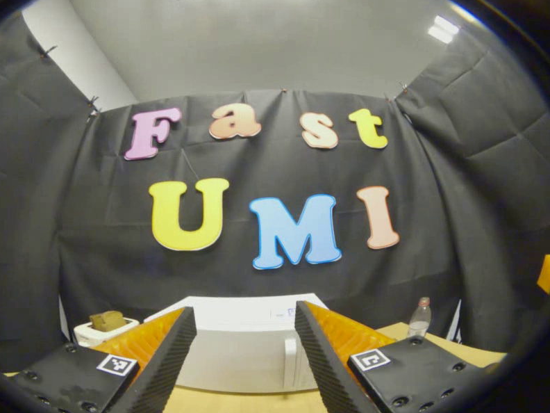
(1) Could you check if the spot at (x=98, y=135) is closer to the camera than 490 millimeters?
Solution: No.
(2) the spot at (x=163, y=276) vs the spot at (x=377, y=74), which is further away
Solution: The spot at (x=377, y=74).
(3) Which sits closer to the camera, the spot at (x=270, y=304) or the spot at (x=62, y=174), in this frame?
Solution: The spot at (x=270, y=304).
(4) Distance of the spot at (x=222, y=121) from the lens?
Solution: 1043 millimeters.
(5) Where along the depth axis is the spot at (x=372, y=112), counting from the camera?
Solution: 1180 millimeters.
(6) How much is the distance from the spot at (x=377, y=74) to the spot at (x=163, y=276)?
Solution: 3091 millimeters.
